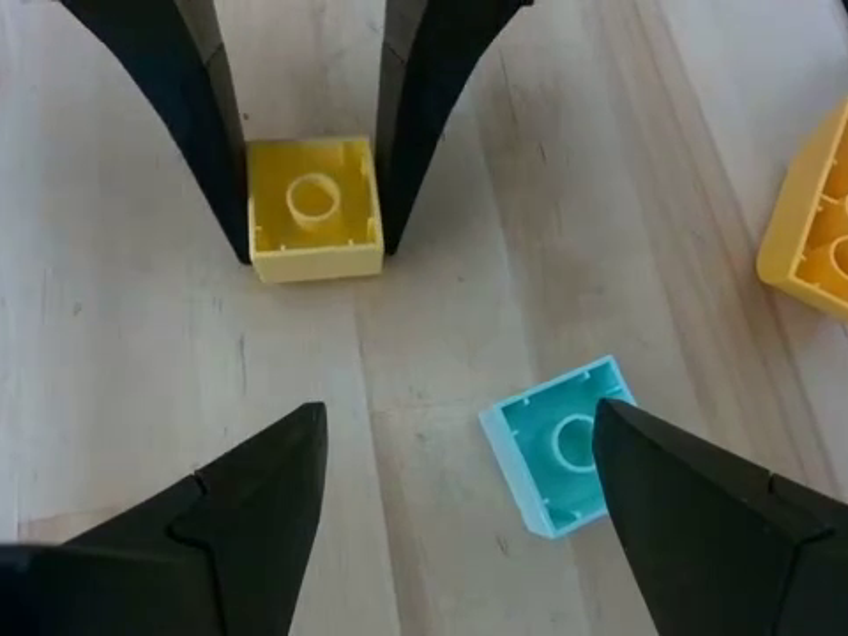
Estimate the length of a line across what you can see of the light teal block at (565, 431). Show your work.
True size ≈ 3.2 cm
Endpoints: (544, 382), (602, 516)
Size in pixels = √((602 − 544)² + (516 − 382)²) = 146 px
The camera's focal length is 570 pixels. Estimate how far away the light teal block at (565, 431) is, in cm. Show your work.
Distance = focal length × true size ÷ size in pixels = 570 × 3.2 ÷ 146 = 12.5 cm
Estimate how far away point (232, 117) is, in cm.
13.1
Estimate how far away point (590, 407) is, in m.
0.134
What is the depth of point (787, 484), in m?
0.070
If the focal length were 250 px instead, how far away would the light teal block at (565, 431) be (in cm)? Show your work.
Distance = focal length × true size ÷ size in pixels = 250 × 3.2 ÷ 146 = 5.5 cm
